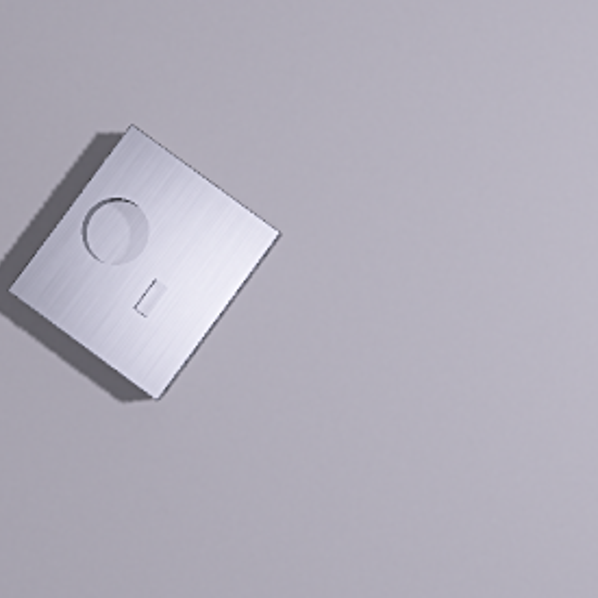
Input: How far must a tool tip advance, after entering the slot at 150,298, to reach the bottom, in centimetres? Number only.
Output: 0.7
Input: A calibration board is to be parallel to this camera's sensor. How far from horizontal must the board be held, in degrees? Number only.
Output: 2
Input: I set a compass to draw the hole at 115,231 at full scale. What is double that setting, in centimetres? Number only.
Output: 2.4
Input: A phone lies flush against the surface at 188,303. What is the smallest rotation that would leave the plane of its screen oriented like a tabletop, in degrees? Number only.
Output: 0
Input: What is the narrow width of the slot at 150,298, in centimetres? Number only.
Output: 0.6
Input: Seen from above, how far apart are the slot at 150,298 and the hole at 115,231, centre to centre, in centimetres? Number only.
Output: 2.6
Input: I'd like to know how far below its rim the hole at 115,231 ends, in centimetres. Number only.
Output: 1.2
